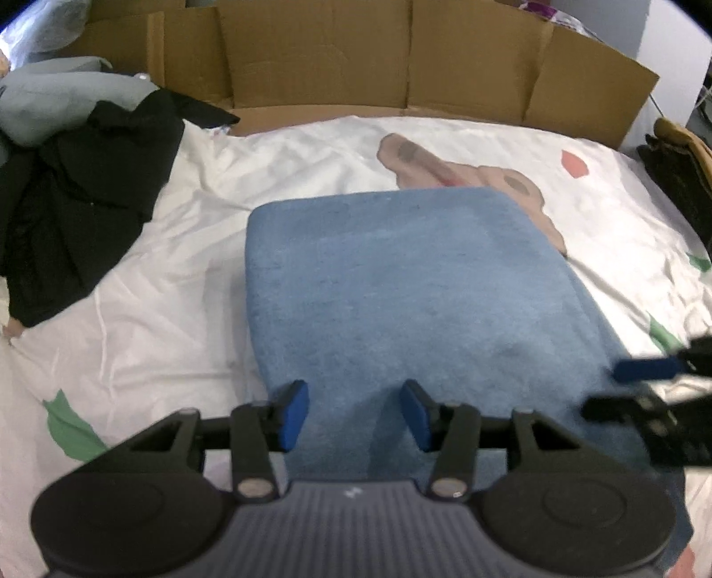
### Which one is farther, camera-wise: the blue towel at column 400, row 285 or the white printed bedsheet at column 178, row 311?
the white printed bedsheet

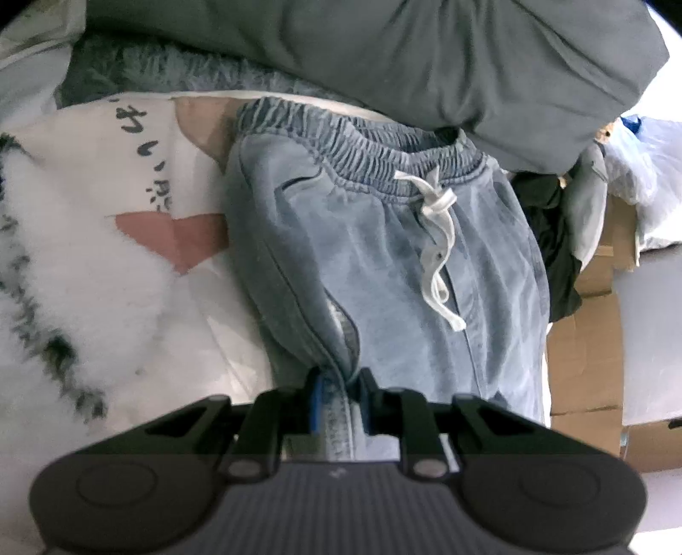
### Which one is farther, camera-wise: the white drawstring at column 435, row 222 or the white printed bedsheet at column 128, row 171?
the white drawstring

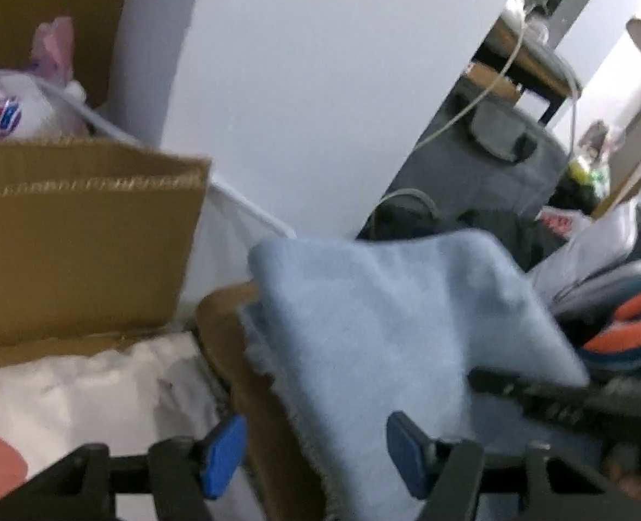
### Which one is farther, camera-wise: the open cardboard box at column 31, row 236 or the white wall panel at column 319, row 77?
the white wall panel

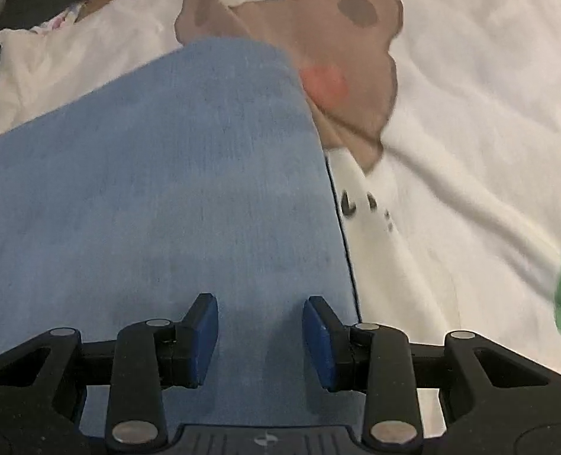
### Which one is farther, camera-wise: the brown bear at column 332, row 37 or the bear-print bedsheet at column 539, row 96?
the brown bear

